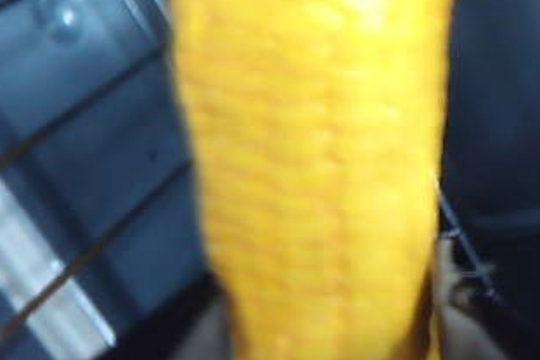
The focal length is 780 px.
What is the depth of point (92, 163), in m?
0.236
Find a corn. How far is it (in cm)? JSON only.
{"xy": [315, 142], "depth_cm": 9.8}
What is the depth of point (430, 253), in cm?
11.0
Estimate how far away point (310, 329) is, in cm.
10.8
